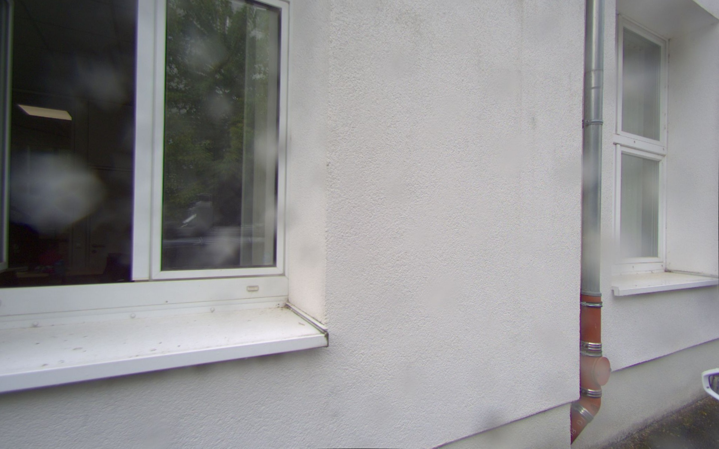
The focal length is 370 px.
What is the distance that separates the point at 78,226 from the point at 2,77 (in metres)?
4.34

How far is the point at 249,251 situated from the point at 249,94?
84 cm

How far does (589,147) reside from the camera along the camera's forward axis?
2222mm

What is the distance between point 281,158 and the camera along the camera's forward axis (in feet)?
5.55

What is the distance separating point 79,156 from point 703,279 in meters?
7.29

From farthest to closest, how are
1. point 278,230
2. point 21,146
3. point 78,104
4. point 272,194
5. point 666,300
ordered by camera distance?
point 21,146 > point 78,104 > point 666,300 > point 272,194 > point 278,230

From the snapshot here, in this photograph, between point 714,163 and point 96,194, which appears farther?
point 96,194

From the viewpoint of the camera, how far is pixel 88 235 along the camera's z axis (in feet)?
17.0

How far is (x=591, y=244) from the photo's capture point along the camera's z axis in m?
2.35

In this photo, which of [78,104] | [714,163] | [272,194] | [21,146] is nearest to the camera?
[272,194]

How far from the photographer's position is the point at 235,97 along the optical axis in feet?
6.38

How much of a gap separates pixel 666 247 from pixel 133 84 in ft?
15.0

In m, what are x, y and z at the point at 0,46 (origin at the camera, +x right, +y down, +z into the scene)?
(-1.60, -0.77, 1.63)

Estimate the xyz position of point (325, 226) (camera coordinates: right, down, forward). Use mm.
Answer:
(-141, -1, 1414)

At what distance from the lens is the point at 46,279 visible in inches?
140

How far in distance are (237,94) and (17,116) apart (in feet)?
21.3

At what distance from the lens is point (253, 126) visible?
205cm

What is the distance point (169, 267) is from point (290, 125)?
506cm

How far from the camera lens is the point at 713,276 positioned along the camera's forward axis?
3.37 meters

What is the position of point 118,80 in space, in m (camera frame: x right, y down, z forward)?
(-0.77, -0.45, 1.17)

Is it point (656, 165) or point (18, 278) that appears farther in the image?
point (656, 165)

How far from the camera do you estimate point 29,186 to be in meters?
6.87
